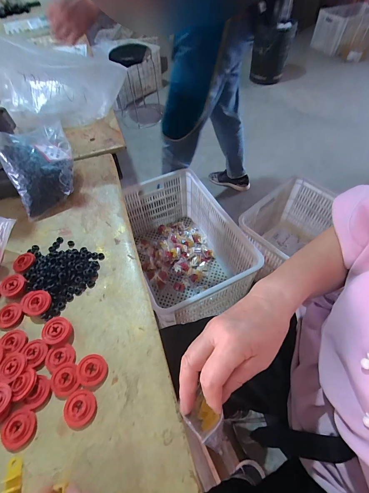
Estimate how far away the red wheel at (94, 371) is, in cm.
27.8
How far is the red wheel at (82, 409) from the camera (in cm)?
25.9
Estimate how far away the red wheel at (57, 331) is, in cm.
30.3
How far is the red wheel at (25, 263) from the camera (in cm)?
36.8
